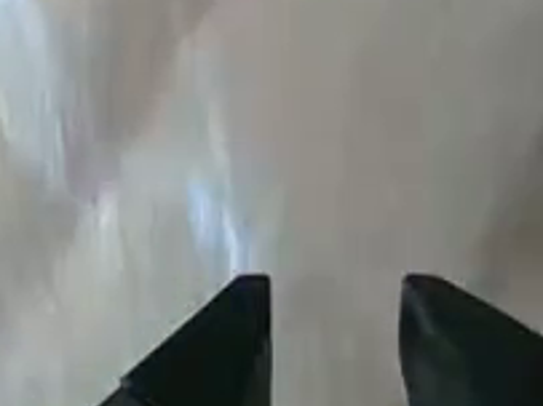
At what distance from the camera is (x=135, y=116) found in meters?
0.226

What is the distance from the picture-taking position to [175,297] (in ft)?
0.704

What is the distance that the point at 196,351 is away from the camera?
82mm

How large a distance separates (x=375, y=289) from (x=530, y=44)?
0.073 m

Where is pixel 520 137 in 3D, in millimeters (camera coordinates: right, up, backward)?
(60, 16, -211)

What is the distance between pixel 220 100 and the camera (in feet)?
0.734

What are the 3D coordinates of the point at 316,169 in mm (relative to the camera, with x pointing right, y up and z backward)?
(11, 8, -216)

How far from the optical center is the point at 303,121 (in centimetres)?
21.9

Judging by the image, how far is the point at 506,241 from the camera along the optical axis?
0.206m

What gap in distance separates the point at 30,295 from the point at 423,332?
0.149m

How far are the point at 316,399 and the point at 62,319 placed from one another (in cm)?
6.6

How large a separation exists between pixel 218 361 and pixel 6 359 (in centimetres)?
15.3

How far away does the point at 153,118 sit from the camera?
225 millimetres

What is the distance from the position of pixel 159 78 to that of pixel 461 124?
0.079 meters

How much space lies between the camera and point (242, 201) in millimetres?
217

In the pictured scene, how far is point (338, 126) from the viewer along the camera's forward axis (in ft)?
0.715

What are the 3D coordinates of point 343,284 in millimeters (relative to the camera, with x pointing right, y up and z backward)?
(17, -19, -209)

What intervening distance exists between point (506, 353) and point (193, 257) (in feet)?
0.458
